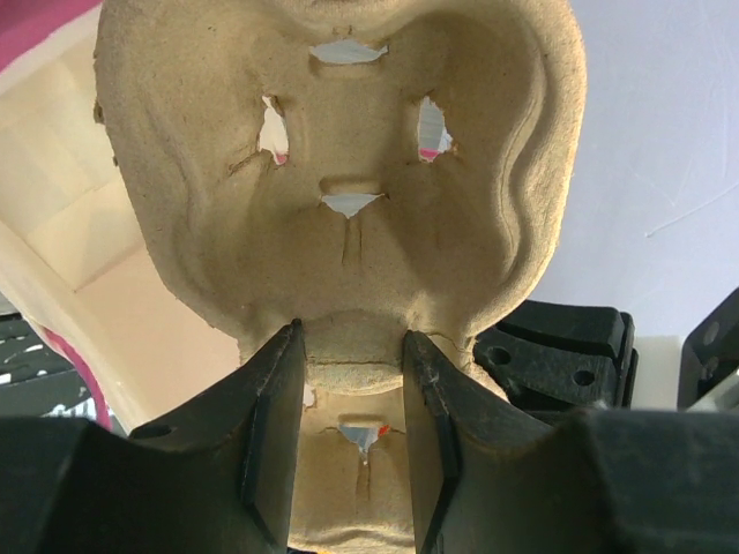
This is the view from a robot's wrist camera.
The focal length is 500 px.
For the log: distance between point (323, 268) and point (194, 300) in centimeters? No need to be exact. 4 cm
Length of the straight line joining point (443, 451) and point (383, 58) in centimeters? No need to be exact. 9 cm
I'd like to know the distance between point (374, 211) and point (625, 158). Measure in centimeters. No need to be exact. 59 cm
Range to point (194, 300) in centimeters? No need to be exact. 13 cm
